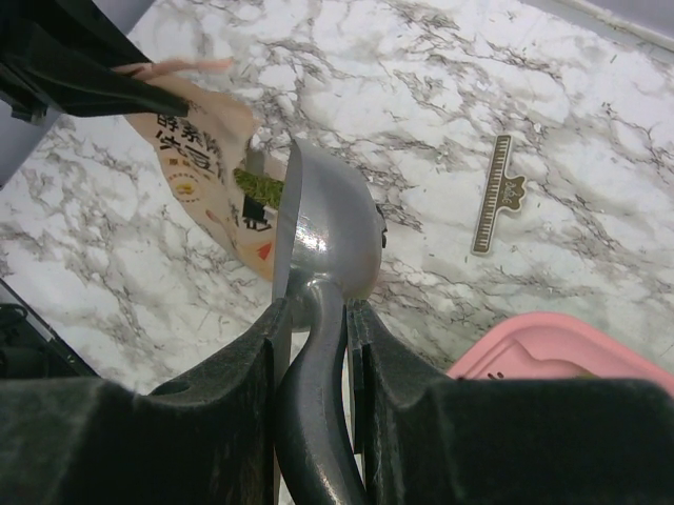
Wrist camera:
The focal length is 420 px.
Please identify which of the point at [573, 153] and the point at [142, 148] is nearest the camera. the point at [573, 153]
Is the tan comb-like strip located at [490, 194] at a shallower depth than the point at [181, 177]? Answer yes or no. no
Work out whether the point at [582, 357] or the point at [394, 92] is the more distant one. the point at [394, 92]
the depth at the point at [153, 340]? about 51.4cm
